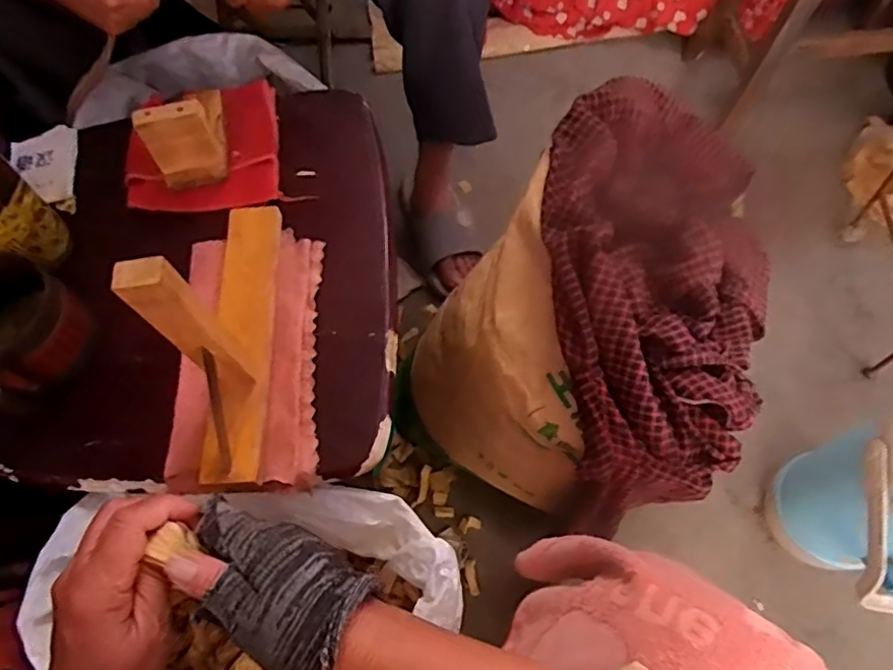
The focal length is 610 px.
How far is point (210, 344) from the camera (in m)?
0.443
